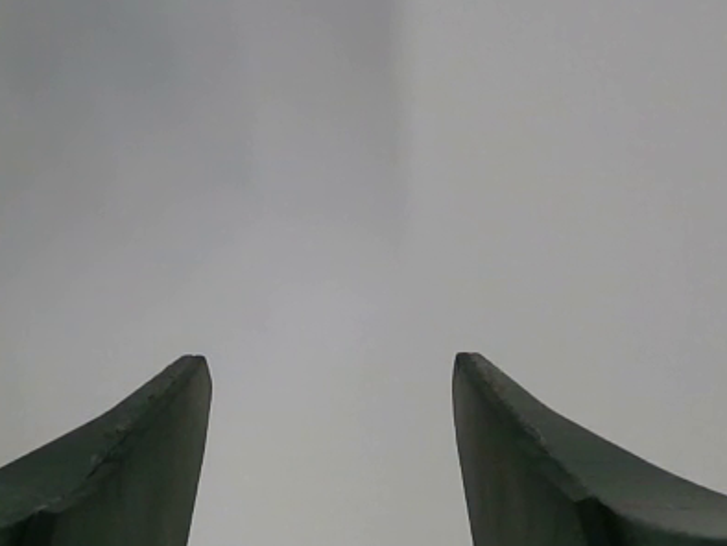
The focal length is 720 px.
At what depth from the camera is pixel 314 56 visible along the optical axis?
0.211 meters

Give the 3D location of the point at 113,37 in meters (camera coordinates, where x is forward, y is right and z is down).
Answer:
(0.200, -0.070, -0.066)

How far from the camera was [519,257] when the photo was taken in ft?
0.807

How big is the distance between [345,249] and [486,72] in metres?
0.070

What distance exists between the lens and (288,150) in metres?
0.221

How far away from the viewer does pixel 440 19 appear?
0.693 ft

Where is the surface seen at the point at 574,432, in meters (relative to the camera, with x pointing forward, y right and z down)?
(0.101, 0.029, 0.022)

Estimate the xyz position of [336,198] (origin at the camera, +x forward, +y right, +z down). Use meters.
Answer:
(0.228, -0.009, -0.023)

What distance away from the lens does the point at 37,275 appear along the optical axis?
22.3 cm

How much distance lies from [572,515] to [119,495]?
0.175ft

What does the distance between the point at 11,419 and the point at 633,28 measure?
0.239m

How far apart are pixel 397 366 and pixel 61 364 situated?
0.376ft

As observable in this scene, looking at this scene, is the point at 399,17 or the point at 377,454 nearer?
the point at 399,17

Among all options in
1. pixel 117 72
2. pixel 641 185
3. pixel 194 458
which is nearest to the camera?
pixel 194 458

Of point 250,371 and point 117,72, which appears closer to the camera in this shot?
point 117,72

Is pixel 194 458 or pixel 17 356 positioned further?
pixel 17 356

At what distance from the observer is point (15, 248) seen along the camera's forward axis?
0.718 feet

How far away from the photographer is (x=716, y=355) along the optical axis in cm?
27.5

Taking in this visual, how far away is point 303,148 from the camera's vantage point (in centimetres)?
22.1

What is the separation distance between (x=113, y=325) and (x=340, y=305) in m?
0.075

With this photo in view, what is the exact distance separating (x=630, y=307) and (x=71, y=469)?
219 millimetres

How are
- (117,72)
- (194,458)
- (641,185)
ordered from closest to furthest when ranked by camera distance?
1. (194,458)
2. (117,72)
3. (641,185)

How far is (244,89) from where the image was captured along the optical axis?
212 mm
